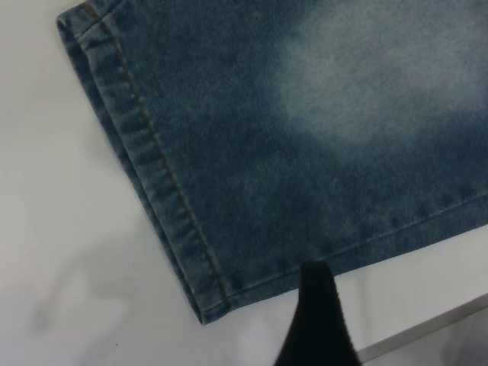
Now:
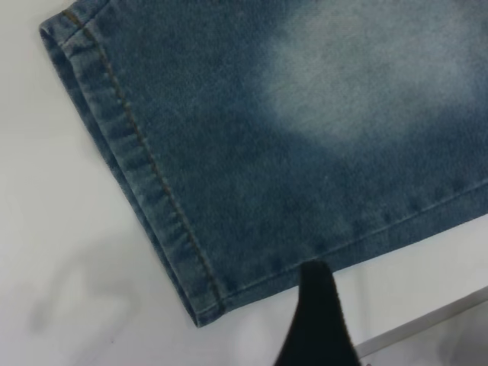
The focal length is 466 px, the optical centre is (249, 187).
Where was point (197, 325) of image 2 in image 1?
[201, 323]
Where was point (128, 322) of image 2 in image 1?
[133, 317]
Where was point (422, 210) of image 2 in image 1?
[429, 215]
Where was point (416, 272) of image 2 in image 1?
[421, 277]
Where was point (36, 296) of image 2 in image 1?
[43, 288]
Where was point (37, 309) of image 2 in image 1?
[43, 300]
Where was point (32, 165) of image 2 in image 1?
[43, 157]
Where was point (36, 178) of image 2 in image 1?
[47, 170]
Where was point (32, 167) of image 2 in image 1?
[43, 159]
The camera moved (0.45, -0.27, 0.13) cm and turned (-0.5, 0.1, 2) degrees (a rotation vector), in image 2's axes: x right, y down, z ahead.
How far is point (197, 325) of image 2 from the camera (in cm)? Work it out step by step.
Same point in image 1: (201, 323)
Lens distortion: small
Corrected for the turn = (201, 323) rotated by (0.5, -0.1, -2) degrees = (205, 320)
Shift in x = 205 - 197 = 8 px, too small to triangulate
Depth ≈ 25.6 cm
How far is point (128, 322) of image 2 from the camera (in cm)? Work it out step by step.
Same point in image 1: (133, 317)
Lens distortion: small
Corrected for the turn = (133, 317) rotated by (0.5, -0.1, -2) degrees = (137, 317)
Shift in x = 137 - 128 = 9 px, too small to triangulate
Depth ≈ 25.9 cm
